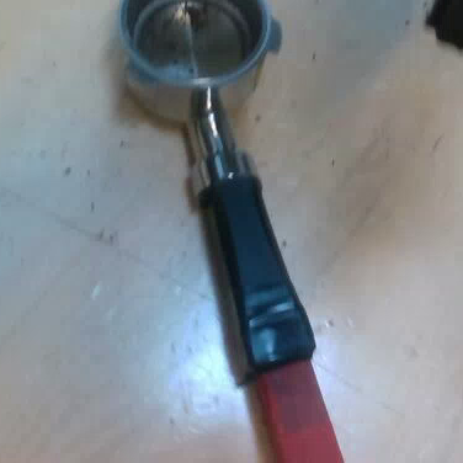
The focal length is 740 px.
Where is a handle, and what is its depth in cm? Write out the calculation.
Position in the image: (275, 330)
Edge pixels: (232, 178), (283, 363)
Apparent size = sqrt((283 - 232)^2 + (363 - 178)^2) = 192 px
Actual size ≈ 7.1 cm
Depth = focal length * actual size / apparent size = 740 * 7.1 / 192 = 27.4 cm
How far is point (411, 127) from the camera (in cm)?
32.1
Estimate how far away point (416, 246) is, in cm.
30.6
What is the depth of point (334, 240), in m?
0.304
